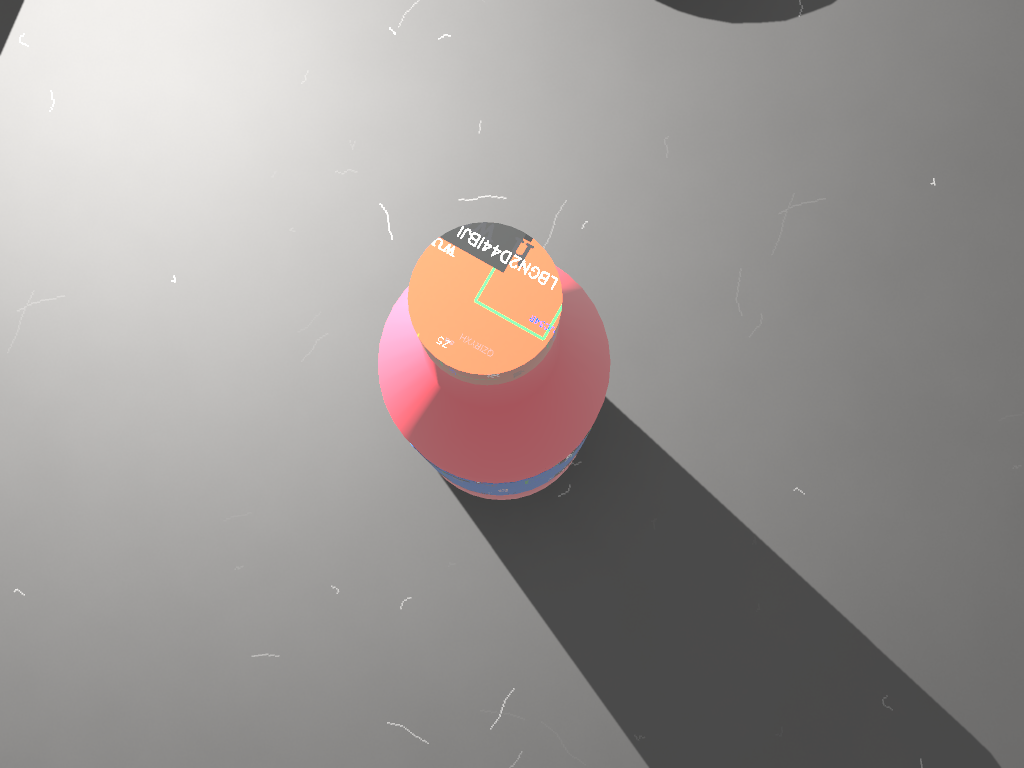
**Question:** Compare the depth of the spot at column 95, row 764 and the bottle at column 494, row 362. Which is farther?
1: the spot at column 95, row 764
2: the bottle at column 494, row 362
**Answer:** 1: the spot at column 95, row 764

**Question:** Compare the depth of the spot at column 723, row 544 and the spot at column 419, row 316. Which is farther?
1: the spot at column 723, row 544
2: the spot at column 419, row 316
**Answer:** 1: the spot at column 723, row 544

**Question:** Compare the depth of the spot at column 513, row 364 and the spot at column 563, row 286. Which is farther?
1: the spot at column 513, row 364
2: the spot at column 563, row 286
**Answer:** 2: the spot at column 563, row 286

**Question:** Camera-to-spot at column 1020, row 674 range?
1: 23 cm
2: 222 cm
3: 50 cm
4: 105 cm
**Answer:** 3: 50 cm

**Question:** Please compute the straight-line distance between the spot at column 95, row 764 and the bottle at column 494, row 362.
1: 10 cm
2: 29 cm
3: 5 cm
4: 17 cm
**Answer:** 2: 29 cm

